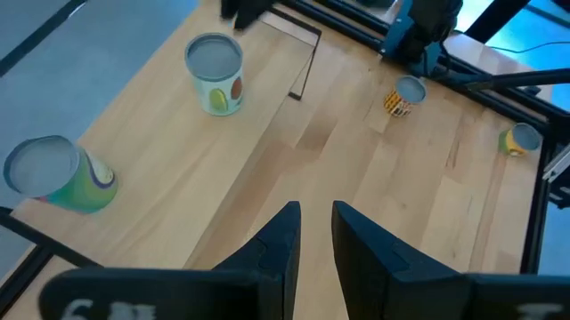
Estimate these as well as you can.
<question>Which is closer to the camera if you compare point (x=166, y=98) and point (x=237, y=212)?</question>
<answer>Point (x=166, y=98)</answer>
<question>Does point (x=129, y=255) lie beyond 70 centimeters of the camera? Answer yes or no.</question>
<answer>No</answer>
<question>What is the depth separation between point (x=193, y=153) and point (x=109, y=74), the farther of the two?</question>
<answer>111.9 centimeters</answer>
<question>Depth of point (x=165, y=60) from the viewer?</question>
<answer>40.7 centimeters</answer>
<question>Range to point (x=357, y=124)?</question>
<answer>58.5 centimeters</answer>
